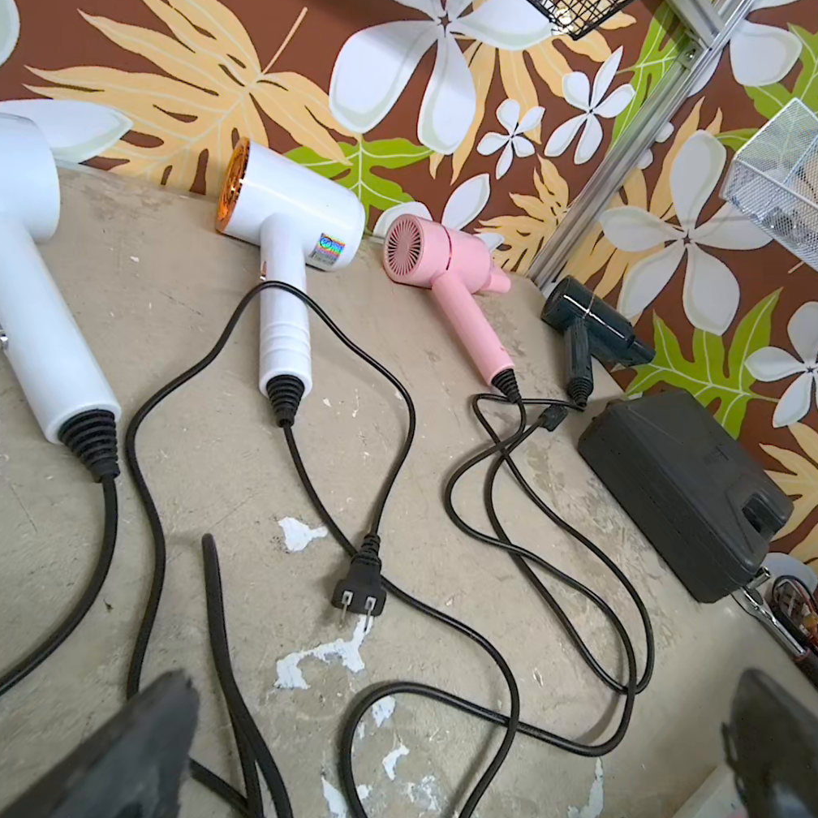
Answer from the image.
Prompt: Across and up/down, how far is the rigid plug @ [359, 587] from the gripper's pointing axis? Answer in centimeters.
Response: 5.9 left and 13.0 down

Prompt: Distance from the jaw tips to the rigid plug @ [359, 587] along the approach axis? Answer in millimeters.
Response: 155

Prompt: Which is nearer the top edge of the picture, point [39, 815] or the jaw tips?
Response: the jaw tips

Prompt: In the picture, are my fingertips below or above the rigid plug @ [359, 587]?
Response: below

